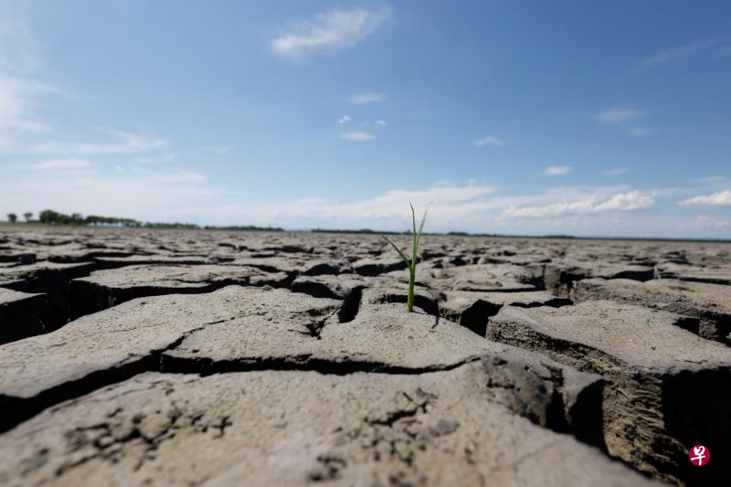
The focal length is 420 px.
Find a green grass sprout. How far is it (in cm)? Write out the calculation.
Pixel: (413, 256)
Opposite edges: (407, 311), (413, 206)
Span in the image = √((413 - 407)² + (311 - 206)²) = 105 px
True span ≈ 9.5 cm
Depth = focal length × true span / span in the image = 420 × 9.5 / 105 = 38.0 cm
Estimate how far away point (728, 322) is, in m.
0.395
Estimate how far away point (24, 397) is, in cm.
22.1
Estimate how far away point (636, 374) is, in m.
0.274
